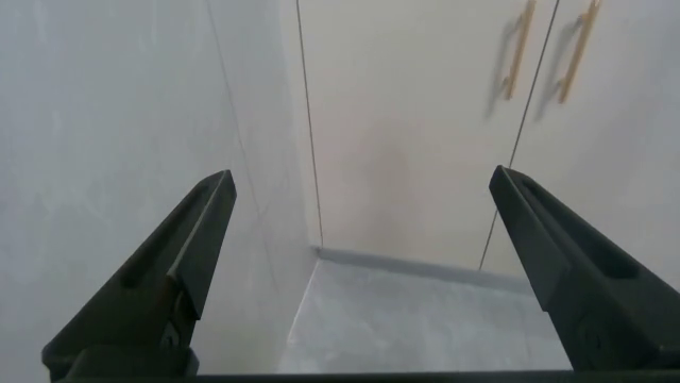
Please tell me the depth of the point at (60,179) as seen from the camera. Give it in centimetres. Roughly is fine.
The camera is 29 centimetres from the point at (60,179).

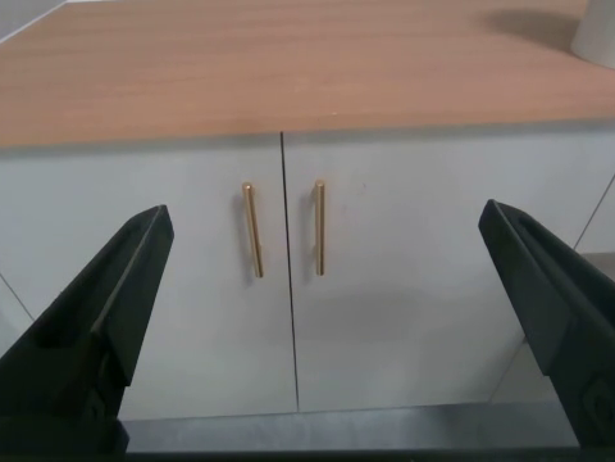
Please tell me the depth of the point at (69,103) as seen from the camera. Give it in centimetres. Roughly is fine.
The camera is 43 centimetres from the point at (69,103).

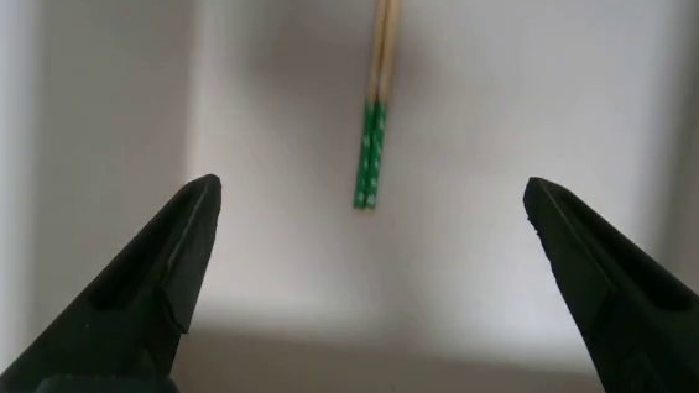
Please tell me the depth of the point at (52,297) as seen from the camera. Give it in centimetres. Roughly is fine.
The camera is 15 centimetres from the point at (52,297).

